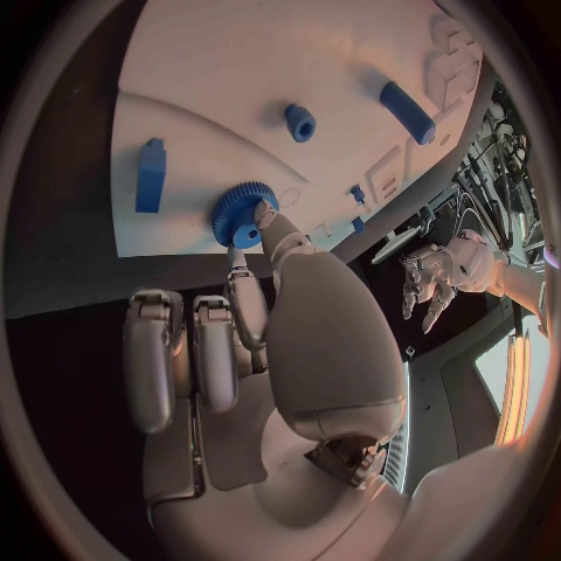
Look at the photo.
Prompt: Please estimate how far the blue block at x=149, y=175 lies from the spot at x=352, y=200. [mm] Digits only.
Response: 231

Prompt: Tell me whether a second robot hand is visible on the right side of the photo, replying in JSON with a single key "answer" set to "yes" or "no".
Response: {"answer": "yes"}

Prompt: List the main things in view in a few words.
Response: robot hands, blue parts, white surface

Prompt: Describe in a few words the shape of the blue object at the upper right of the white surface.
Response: a long cylinder

